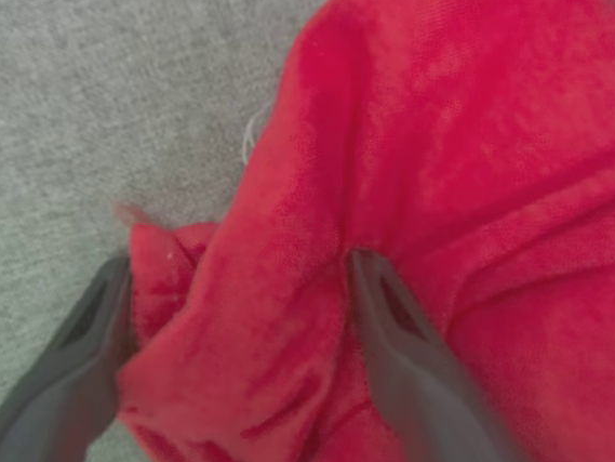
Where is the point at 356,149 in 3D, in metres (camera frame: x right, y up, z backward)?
(0.008, 0.014, -0.093)

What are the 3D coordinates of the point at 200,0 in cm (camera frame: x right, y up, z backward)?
(-1.9, 4.1, -9.3)

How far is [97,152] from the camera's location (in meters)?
0.092

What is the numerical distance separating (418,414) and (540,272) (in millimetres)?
37

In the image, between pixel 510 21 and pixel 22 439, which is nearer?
pixel 22 439

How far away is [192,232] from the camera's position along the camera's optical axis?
3.68 inches

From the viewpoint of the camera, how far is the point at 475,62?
0.093 meters

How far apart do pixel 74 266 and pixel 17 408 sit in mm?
31

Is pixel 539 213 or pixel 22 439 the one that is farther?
pixel 539 213

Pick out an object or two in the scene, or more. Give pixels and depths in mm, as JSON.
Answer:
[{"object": "garment", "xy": [609, 183], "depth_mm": 91}]

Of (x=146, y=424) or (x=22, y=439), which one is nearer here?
(x=22, y=439)

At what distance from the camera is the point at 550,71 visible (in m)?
0.092

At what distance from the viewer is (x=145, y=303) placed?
9.2cm

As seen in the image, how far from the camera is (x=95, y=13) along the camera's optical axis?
90mm

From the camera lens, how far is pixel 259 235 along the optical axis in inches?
3.46

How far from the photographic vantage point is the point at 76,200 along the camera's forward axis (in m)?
0.092

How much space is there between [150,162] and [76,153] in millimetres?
13

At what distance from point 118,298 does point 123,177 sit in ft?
0.071
